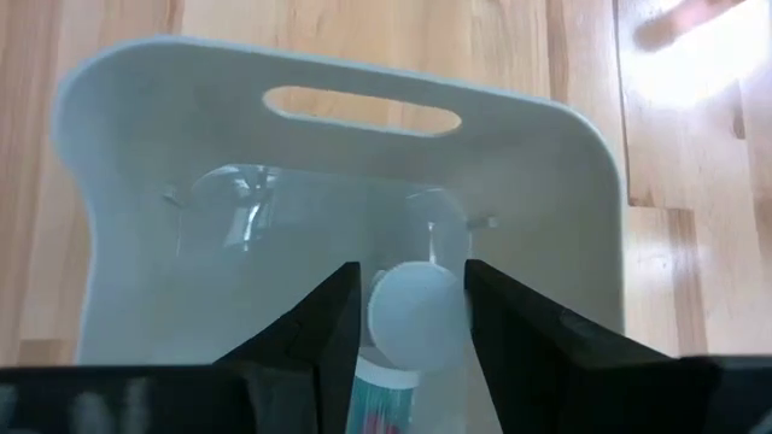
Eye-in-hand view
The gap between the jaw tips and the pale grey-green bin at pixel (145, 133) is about 3.3 in.
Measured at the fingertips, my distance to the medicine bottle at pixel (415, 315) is 0.5 in.
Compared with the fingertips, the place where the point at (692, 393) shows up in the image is lower.
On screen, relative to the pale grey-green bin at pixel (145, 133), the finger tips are lower.
